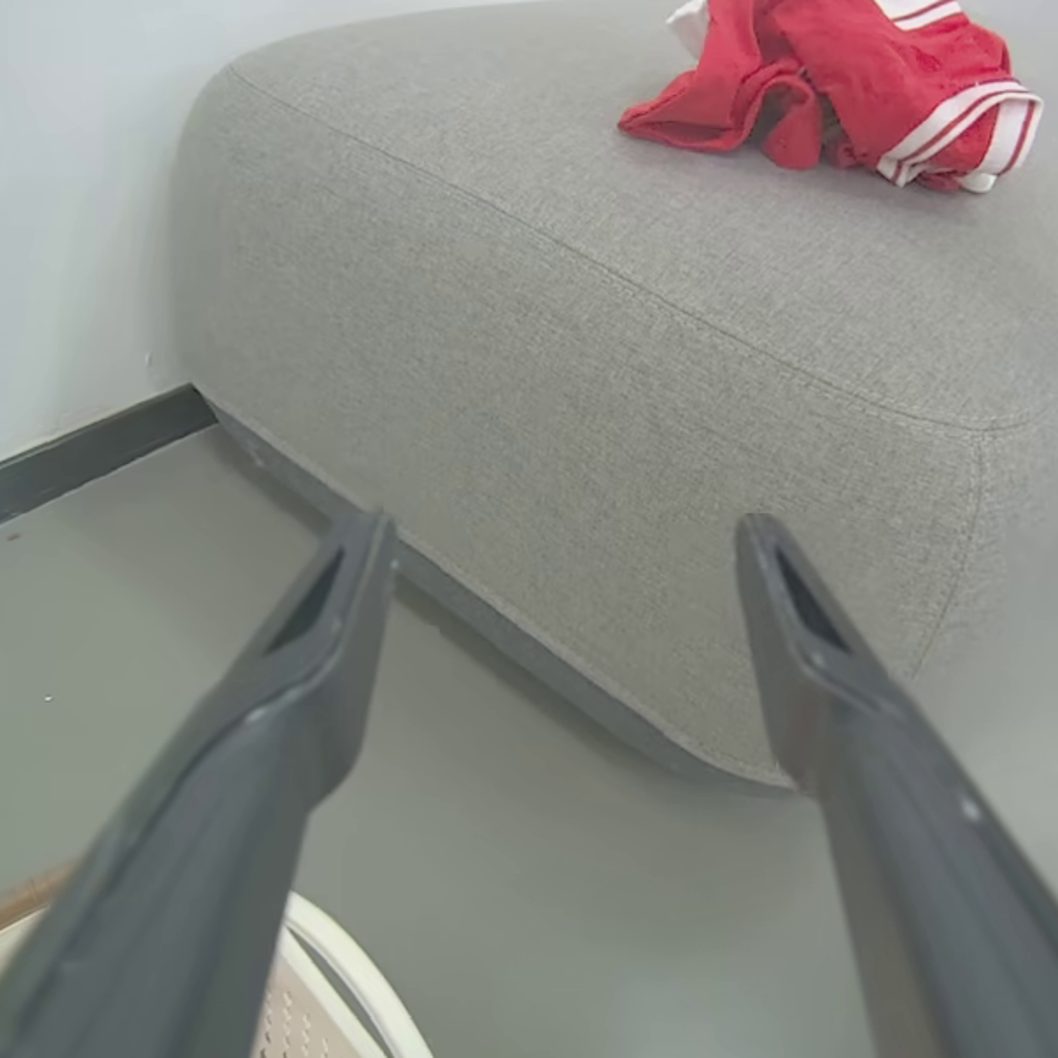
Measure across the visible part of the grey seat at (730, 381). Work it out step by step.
Real size ≈ 49.9 cm
Opposite edges: (172, 218), (1048, 475)
Size in pixels = √((1048 - 172)² + (475 - 218)²) = 913 px
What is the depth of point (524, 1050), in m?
0.42
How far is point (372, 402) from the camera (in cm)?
47.1
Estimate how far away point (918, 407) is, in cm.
35.0
